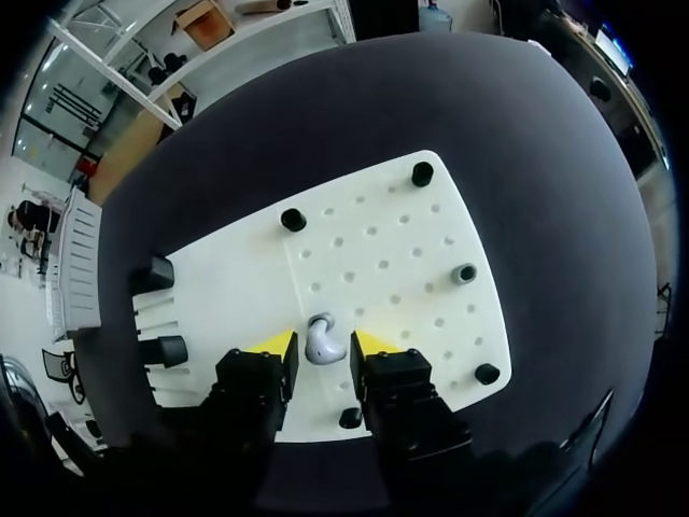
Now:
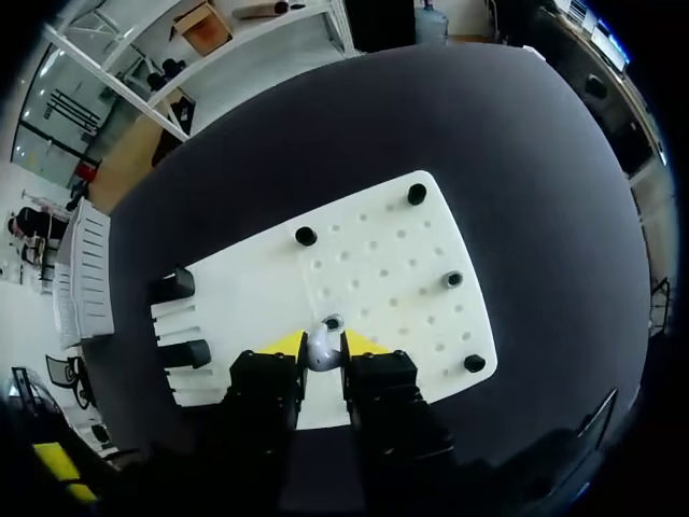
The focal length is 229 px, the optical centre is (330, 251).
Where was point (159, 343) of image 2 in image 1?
[140, 337]
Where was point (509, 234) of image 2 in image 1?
[525, 224]
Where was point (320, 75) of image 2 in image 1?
[318, 58]
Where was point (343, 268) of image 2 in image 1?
[337, 258]
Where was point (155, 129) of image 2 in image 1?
[156, 125]
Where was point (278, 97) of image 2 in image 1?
[273, 80]
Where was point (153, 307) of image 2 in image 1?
[135, 299]
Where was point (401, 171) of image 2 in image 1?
[403, 151]
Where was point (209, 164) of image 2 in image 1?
[198, 148]
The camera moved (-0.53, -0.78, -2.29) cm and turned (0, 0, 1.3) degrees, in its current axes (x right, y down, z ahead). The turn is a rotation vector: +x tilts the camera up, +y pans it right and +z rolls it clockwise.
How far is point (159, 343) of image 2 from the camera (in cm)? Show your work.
Match in image 1: (140, 337)
Lens distortion: too large to triangulate
Depth by eye ≈ 17.9 cm
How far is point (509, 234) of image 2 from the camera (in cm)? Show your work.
Match in image 1: (525, 224)
Lens distortion: too large to triangulate
Depth by eye ≈ 13.3 cm
